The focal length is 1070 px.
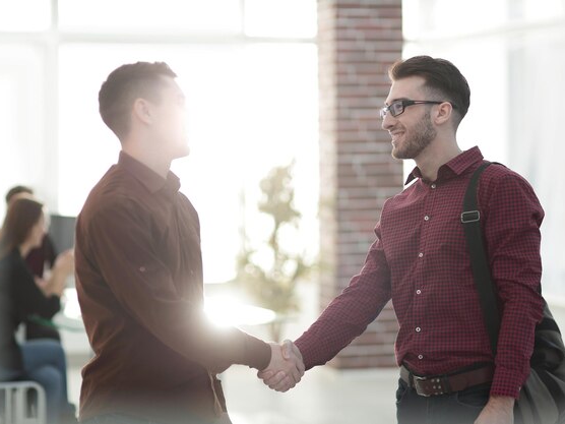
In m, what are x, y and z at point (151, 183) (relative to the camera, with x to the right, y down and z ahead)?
(-0.31, -0.07, 2.50)

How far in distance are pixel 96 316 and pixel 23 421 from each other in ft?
8.72

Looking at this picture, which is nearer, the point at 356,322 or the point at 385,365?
the point at 356,322

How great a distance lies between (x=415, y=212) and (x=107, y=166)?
6353 mm

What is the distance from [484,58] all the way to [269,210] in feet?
6.53

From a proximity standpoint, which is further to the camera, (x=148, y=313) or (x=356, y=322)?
(x=356, y=322)

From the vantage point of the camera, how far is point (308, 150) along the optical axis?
9034 mm

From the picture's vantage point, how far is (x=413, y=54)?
29.0ft

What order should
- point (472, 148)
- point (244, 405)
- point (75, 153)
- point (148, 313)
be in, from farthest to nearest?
point (75, 153) > point (244, 405) > point (472, 148) > point (148, 313)

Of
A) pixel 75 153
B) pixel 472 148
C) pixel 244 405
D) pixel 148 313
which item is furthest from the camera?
pixel 75 153

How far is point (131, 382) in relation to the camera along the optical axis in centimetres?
237

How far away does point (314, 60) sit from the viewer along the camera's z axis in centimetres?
907

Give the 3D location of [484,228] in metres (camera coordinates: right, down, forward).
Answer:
(0.50, 0.04, 2.68)

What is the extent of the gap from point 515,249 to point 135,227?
0.92 meters

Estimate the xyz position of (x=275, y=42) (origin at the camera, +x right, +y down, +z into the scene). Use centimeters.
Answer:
(-6, -143, 899)

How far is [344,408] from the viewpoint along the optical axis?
21.9ft

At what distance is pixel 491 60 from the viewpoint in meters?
8.01

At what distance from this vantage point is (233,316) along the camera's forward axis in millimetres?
5783

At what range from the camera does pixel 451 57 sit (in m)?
8.55

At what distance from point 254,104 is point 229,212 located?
94 centimetres

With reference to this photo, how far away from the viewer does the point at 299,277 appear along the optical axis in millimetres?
7931

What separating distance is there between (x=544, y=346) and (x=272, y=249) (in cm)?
539

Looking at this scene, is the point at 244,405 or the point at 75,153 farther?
the point at 75,153
